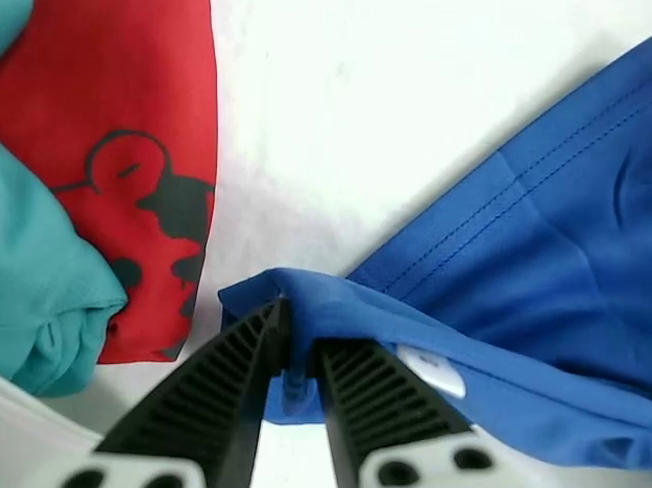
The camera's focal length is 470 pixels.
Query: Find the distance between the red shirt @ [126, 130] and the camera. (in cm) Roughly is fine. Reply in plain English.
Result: The z-distance from the camera to the red shirt @ [126, 130] is 15 cm.
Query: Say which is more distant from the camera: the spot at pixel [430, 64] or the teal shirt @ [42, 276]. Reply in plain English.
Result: Depth comparison of the spot at pixel [430, 64] and the teal shirt @ [42, 276]: the farther is the spot at pixel [430, 64].
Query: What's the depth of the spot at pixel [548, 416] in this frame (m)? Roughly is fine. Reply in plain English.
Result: In this image, the depth of the spot at pixel [548, 416] is roughly 0.16 m.
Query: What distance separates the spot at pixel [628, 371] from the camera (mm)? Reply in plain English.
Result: In this image, the depth of the spot at pixel [628, 371] is roughly 170 mm.
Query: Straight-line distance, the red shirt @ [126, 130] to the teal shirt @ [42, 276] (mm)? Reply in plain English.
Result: The actual distance between the red shirt @ [126, 130] and the teal shirt @ [42, 276] is close to 50 mm.
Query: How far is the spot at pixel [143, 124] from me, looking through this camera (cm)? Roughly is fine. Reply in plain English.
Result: From the viewpoint of this photo, the spot at pixel [143, 124] is 15 cm away.
